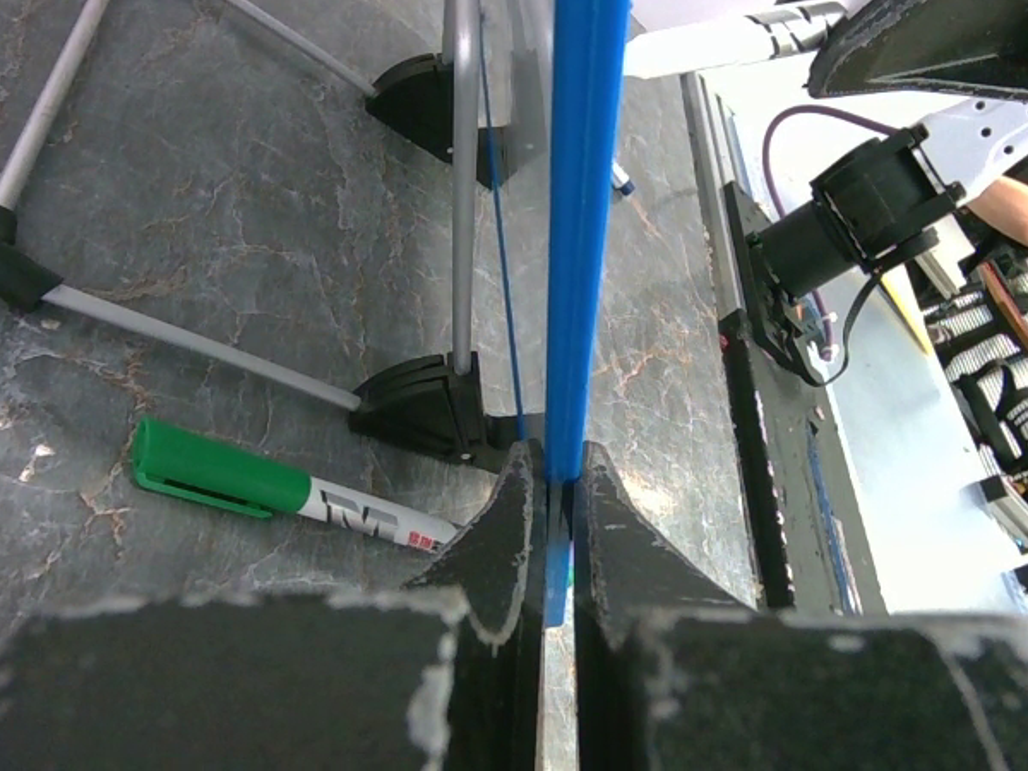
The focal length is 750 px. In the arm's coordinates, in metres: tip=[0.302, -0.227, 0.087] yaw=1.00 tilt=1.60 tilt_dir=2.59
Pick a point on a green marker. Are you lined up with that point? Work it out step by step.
Green marker: at (196, 470)
Going straight down, the gripper lands at: (348, 588)
Error right in the picture ≈ -0.048 m
Error up in the picture ≈ 0.010 m
Picture right, in the arm's axes = (cos(yaw), sin(yaw)) = (cos(1.00), sin(1.00)) = (0.540, 0.841)
Picture up, in the arm's axes = (-sin(yaw), cos(yaw)) = (-0.841, 0.540)
Move = error right * picture right + error up * picture up = -0.048 * (0.540, 0.841) + 0.010 * (-0.841, 0.540) = (-0.034, -0.035) m
Goal = tip + move = (0.302, -0.227) + (-0.034, -0.035) = (0.268, -0.262) m
Length of the move = sqrt((-0.034)^2 + (-0.035)^2) = 0.049 m
Lined up (within 0.02 m)? 0.049 >= 0.02, so no
